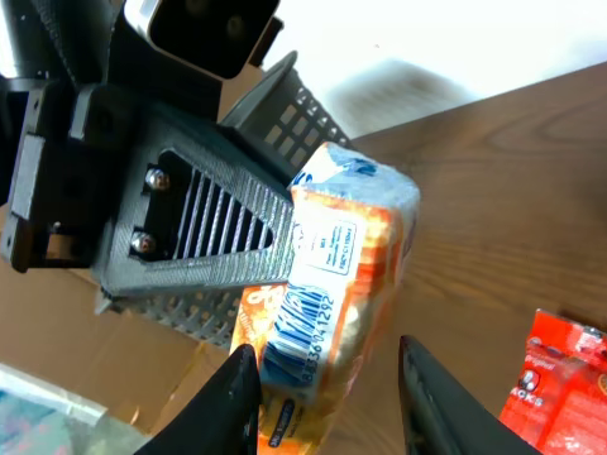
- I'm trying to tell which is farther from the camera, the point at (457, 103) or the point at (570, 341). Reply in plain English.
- Between the point at (457, 103) and the point at (570, 341), the object deeper in the scene is the point at (457, 103).
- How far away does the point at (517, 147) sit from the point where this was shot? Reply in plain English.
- The camera sees the point at (517, 147) at a depth of 0.515 m.
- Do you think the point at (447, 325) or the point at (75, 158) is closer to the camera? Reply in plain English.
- Between the point at (447, 325) and the point at (75, 158), the one more in the foreground is the point at (75, 158).
